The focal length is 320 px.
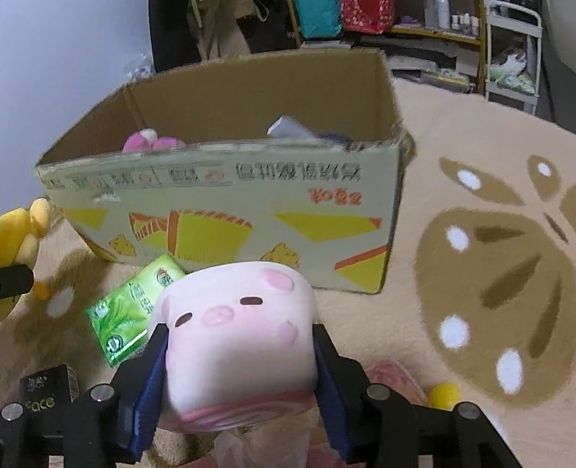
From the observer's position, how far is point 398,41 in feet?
3.047

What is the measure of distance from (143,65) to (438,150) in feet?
3.909

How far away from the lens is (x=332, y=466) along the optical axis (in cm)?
11.3

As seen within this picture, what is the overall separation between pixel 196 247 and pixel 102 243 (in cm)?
9.5

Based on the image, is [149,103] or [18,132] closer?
[149,103]

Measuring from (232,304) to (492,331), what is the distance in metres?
0.165

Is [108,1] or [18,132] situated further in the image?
[108,1]

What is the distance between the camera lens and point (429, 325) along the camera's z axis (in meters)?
0.178

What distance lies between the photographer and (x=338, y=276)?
0.194 m

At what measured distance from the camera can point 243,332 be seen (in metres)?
0.100

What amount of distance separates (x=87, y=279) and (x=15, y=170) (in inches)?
40.20

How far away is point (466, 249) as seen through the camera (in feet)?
0.691

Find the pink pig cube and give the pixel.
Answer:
(242,336)

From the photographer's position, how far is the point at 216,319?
4.08 inches

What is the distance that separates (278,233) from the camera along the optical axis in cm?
17.5

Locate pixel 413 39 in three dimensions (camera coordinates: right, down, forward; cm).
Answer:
(46.2, -67.2, 90.3)

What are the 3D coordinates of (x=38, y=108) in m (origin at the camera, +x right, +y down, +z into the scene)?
(-0.871, -0.479, 0.821)

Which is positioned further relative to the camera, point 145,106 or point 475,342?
point 145,106
